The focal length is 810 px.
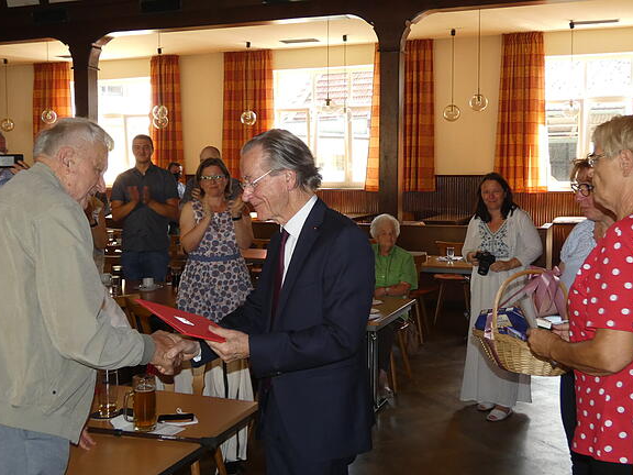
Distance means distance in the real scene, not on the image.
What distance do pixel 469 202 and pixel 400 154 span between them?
4.74 metres

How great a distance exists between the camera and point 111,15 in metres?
10.5

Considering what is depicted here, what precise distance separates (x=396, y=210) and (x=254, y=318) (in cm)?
681

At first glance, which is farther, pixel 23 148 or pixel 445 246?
pixel 23 148

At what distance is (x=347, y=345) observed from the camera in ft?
7.69

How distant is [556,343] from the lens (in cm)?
231

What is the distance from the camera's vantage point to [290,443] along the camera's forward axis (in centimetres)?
239

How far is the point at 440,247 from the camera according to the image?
30.0 feet

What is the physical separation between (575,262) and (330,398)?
2.02 meters

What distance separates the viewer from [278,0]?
9646 mm

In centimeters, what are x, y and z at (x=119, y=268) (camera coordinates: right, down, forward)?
(-163, 26, 663)

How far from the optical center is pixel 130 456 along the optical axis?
2.46m

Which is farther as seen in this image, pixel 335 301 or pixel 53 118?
pixel 53 118

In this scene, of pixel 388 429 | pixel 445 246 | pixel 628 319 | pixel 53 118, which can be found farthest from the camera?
pixel 53 118

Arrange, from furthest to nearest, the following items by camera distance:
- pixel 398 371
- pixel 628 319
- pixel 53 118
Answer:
1. pixel 53 118
2. pixel 398 371
3. pixel 628 319

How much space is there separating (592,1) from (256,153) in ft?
31.0

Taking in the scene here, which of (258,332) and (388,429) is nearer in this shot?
(258,332)

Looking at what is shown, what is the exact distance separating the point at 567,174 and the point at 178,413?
11934mm

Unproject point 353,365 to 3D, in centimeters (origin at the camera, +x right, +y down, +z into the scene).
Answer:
(11, 39, 245)

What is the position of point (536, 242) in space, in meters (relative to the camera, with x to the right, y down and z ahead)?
(1.54, 0.03, 5.71)

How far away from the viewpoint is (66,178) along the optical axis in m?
2.18

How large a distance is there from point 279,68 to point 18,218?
1341 centimetres

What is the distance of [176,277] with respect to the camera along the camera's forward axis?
6235mm
